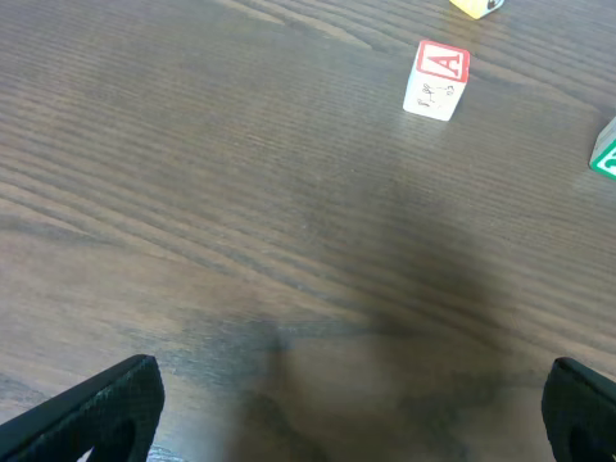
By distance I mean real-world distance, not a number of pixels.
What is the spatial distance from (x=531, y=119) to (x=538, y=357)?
0.501 ft

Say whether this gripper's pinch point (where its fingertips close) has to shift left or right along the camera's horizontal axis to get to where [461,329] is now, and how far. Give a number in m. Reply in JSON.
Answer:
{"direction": "right", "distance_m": 0.062}

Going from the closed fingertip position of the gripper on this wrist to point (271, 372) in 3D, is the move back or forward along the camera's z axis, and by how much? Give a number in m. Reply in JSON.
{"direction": "forward", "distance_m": 0.081}

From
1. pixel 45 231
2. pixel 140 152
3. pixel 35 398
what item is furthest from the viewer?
pixel 140 152

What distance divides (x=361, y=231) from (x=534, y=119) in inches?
5.71

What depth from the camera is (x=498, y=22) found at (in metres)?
0.301

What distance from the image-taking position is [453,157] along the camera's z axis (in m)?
0.235

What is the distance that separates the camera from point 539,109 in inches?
10.17

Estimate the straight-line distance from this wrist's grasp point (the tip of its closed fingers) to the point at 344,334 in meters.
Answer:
0.091

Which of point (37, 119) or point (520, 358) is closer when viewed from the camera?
point (520, 358)

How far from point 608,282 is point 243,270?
186 millimetres

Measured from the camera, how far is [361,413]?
0.169 meters

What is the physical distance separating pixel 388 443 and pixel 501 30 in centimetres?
29.3

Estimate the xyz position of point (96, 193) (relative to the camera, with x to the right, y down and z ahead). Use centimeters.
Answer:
(-10.2, -1.9, 21.4)

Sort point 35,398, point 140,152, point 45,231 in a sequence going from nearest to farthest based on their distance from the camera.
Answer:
point 35,398 < point 45,231 < point 140,152

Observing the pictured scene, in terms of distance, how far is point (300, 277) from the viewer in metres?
0.197

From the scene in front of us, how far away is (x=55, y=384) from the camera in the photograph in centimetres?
17.2

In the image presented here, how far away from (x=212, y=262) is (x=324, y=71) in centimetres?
14.4

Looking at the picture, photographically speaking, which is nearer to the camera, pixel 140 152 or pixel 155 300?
pixel 155 300

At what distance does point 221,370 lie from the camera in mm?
176

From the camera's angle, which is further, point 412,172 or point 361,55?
point 361,55

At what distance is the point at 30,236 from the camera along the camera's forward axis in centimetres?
20.2

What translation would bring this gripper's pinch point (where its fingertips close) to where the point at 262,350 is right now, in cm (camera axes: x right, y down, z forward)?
(-2.8, 1.7, 8.5)

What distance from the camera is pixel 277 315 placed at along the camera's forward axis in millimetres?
188

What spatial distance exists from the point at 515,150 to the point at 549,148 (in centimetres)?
2.4

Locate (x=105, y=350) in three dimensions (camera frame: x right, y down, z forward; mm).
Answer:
(-82, 49, 179)

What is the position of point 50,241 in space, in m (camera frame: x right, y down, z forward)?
(-0.116, 0.005, 0.201)
